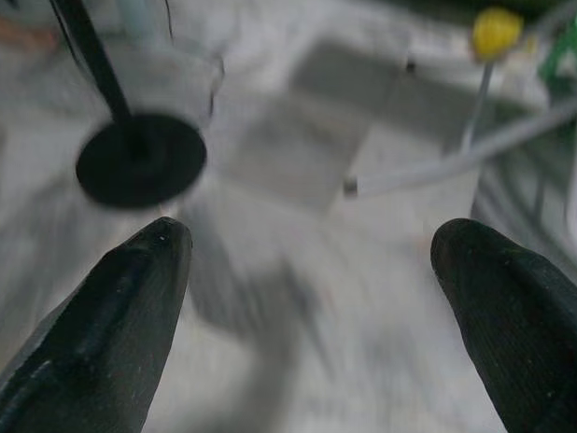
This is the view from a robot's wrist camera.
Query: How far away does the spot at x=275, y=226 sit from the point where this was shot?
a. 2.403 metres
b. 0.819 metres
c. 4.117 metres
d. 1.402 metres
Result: b. 0.819 metres
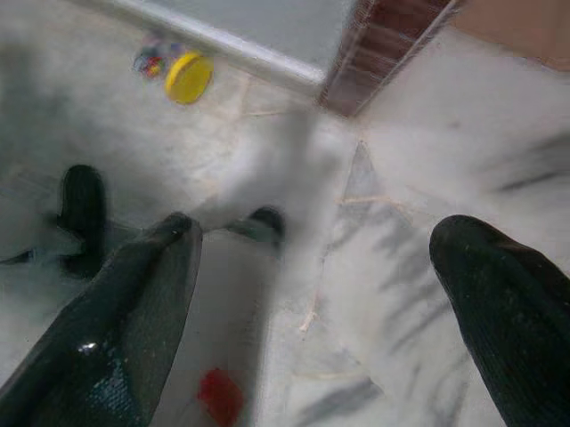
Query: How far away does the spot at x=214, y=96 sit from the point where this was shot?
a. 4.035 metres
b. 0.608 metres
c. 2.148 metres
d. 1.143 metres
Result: b. 0.608 metres
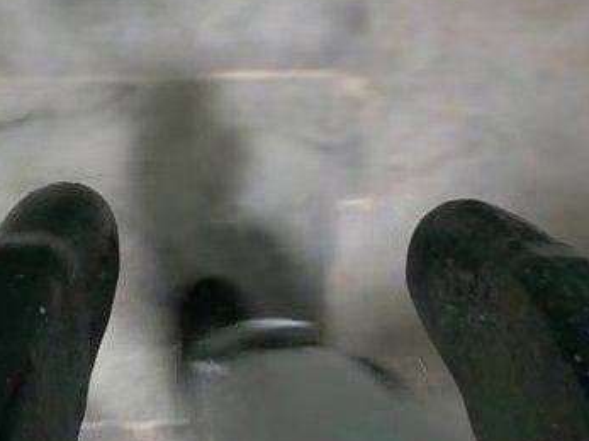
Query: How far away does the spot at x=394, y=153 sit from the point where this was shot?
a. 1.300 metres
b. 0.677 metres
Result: b. 0.677 metres
